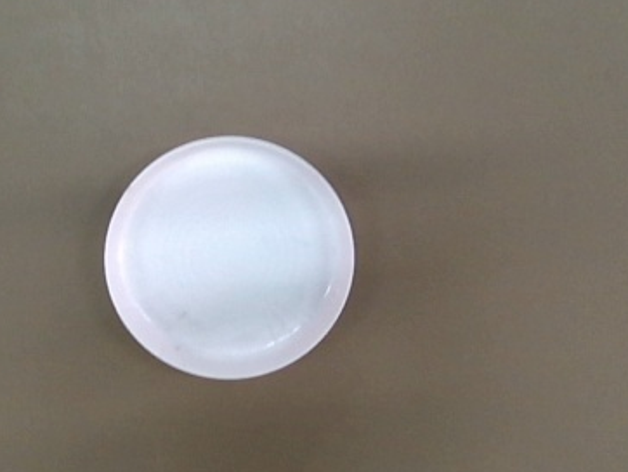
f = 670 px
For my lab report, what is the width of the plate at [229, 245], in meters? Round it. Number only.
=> 0.19
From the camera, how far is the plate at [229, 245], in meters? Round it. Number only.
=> 0.51
